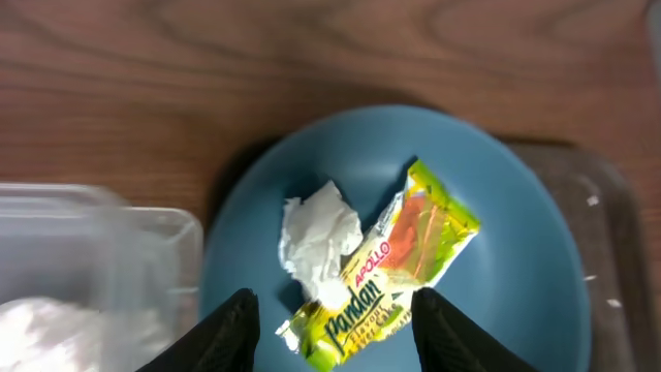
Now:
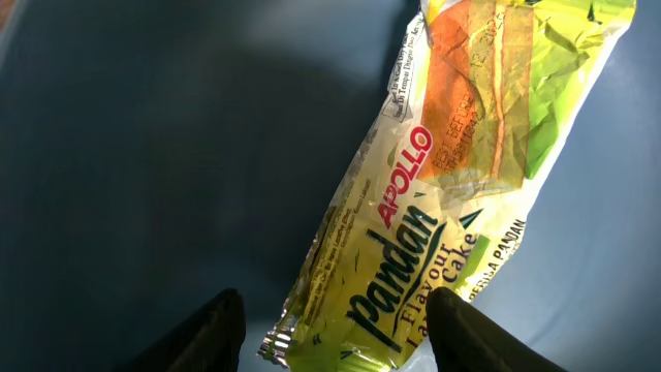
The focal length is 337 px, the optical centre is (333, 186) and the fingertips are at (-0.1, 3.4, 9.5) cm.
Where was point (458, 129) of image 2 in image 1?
[403, 250]
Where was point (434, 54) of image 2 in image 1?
[403, 212]
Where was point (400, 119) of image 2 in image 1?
[379, 236]
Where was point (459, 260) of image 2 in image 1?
[385, 315]
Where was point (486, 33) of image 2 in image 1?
[427, 214]
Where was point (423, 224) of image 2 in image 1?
[374, 291]
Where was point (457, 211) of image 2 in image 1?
[391, 289]
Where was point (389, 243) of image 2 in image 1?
[355, 296]
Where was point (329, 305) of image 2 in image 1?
[318, 319]
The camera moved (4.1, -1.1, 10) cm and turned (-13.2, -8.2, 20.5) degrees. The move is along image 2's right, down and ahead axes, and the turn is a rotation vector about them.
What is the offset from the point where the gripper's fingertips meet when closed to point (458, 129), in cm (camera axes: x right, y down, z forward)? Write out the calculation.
Match in image 1: (403, 250)
Lens distortion: small, but the parallax is too slight for a reliable depth
Depth ≈ 9.3 cm
Right of the camera = (x − centre x) × depth / focal length = (458 − 333) × 9.3 / 337 = 3.4 cm
Down from the camera = (y − centre y) × depth / focal length = (129 − 186) × 9.3 / 337 = -1.6 cm
From the fingertips = (right, down, depth) − fingertips = (3.4, -1.6, 9.3) − (-0.1, 3.4, 9.5) = (3.5, -5.0, -0.2) cm
Between the fingers? no
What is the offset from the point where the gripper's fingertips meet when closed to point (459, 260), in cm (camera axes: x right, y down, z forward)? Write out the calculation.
Match in image 1: (385, 315)
Lens distortion: small
With the camera's turn undone = (385, 315) rotated by (13.2, 8.2, -20.5) degrees = (459, 203)
Shift in y = 203 − 260 = -57 px
Pixels from centre = 203 − 186 = 17 px
Depth = (focal length × move down − pixels from centre × move ahead) / shift = (337 × (-1.1) − 17 × 10) / (-57) = (-370.7 − 170) / (-57) = -540.7 / (-57) = 9.5 cm
Right of the camera = (x − centre x) × depth / focal length = (459 − 333) × 9.5 / 337 = 3.6 cm
Down from the camera = (y − centre y) × depth / focal length = (260 − 186) × 9.5 / 337 = 2.1 cm
From the fingertips = (right, down, depth) − fingertips = (3.6, 2.1, 9.5) − (-0.1, 3.4, 9.5) = (3.7, -1.3, 0.0) cm
Between the fingers? maybe
